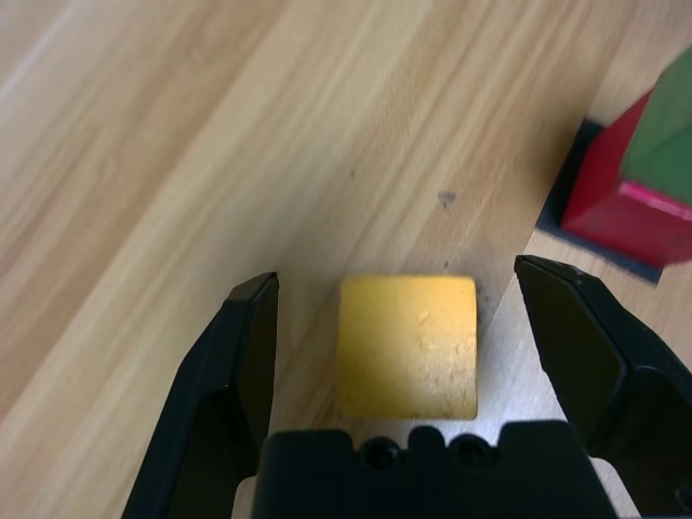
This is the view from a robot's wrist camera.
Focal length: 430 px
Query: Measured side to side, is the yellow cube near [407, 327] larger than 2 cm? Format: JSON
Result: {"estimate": true}
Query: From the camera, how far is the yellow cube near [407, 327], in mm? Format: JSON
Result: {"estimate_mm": 121}
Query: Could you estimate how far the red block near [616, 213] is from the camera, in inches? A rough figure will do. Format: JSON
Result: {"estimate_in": 6}
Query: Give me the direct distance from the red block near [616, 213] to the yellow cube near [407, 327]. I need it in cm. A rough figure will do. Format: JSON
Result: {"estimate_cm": 8}
